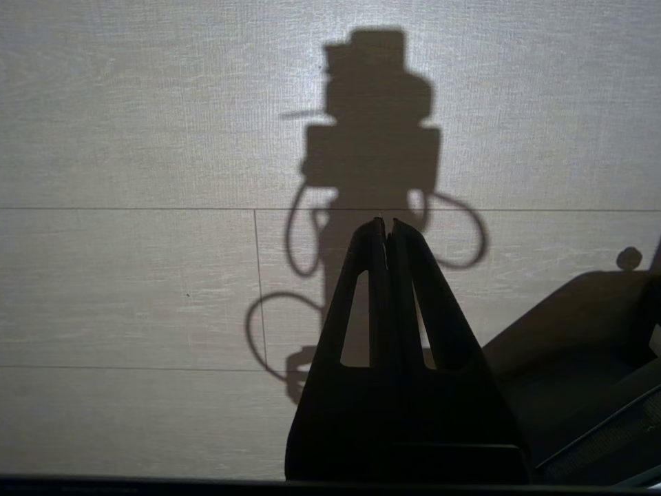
pixel (182, 158) z distance from camera: 44.2 centimetres
true distance pixel (160, 105) to pixel (582, 87): 39.0 centimetres
pixel (334, 92) ↔ pixel (575, 276) distance: 31.0 centimetres
estimated depth of pixel (264, 98): 41.9 centimetres
